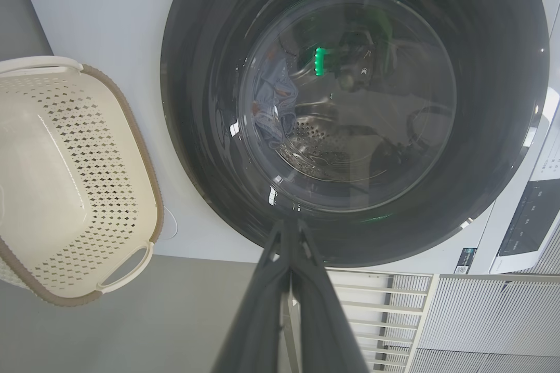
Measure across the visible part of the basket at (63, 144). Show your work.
Actual size ≈ 29.5 cm
Endpoints: (63, 57), (63, 305)
Apparent size = 305 - 57 = 248 px
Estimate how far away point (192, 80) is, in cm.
32.2
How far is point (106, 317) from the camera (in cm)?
47.5
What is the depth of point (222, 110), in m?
0.352
